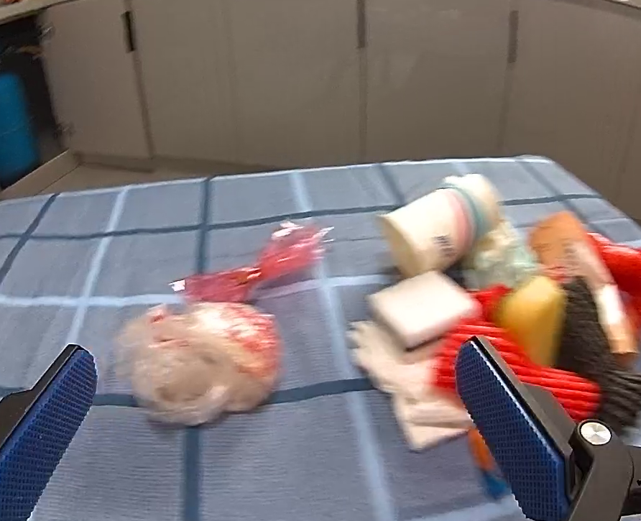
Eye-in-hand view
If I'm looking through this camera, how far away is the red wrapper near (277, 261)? About 35.3 cm.
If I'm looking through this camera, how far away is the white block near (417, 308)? About 29.1 cm.
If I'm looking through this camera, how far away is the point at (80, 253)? About 40.4 cm.
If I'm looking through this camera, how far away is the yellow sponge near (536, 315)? About 25.5 cm.
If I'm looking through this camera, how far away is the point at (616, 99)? About 103.1 cm.
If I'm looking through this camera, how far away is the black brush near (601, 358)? About 24.6 cm.
